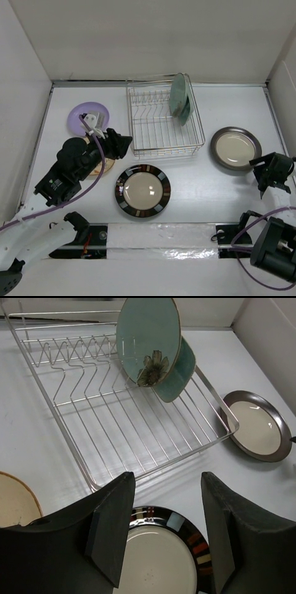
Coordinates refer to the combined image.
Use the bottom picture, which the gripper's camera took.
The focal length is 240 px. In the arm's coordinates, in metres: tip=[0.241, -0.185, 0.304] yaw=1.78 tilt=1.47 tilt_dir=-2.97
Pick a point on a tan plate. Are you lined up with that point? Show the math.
Tan plate: at (2, 498)
Spot straight below the gripper: (105, 553)
Gap right in the image ≈ -0.163 m
Gap up in the image ≈ 0.065 m
Image right, in the arm's axes = (cos(yaw), sin(yaw)) = (cos(1.78), sin(1.78)) = (-0.208, 0.978)
Image up, in the arm's axes = (-sin(yaw), cos(yaw)) = (-0.978, -0.208)
Move = gap right × image right + gap up × image up = -0.163 × (-0.208, 0.978) + 0.065 × (-0.978, -0.208) = (-0.030, -0.173) m
Goal = tip + move = (0.241, -0.185) + (-0.030, -0.173) = (0.211, -0.358) m
Distance to move = √((-0.030)² + (-0.173)²) = 0.176 m
Lined up (within 0.02 m)? 0.176 ≥ 0.02, so no
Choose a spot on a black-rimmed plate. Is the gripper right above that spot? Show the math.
Black-rimmed plate: at (162, 566)
Spot straight below the gripper: (105, 553)
Gap right in the image ≈ 0.093 m
Gap up in the image ≈ -0.016 m
Image right, in the arm's axes = (cos(yaw), sin(yaw)) = (cos(1.78), sin(1.78)) = (-0.208, 0.978)
Image up, in the arm's axes = (-sin(yaw), cos(yaw)) = (-0.978, -0.208)
Move = gap right × image right + gap up × image up = 0.093 × (-0.208, 0.978) + (-0.016) × (-0.978, -0.208) = (-0.004, 0.094) m
Goal = tip + move = (0.241, -0.185) + (-0.004, 0.094) = (0.237, -0.091) m
Distance to move = √((-0.004)² + 0.094²) = 0.094 m
Lined up (within 0.02 m)? 0.094 ≥ 0.02, so no
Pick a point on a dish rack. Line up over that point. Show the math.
Dish rack: at (100, 415)
Spot straight below the gripper: (105, 553)
Gap right in the image ≈ -0.051 m
Gap up in the image ≈ 0.262 m
Image right, in the arm's axes = (cos(yaw), sin(yaw)) = (cos(1.78), sin(1.78)) = (-0.208, 0.978)
Image up, in the arm's axes = (-sin(yaw), cos(yaw)) = (-0.978, -0.208)
Move = gap right × image right + gap up × image up = -0.051 × (-0.208, 0.978) + 0.262 × (-0.978, -0.208) = (-0.246, -0.104) m
Goal = tip + move = (0.241, -0.185) + (-0.246, -0.104) = (-0.005, -0.289) m
Distance to move = √((-0.246)² + (-0.104)²) = 0.267 m
Lined up to begin with (within 0.02 m)? 0.267 ≥ 0.02, so no
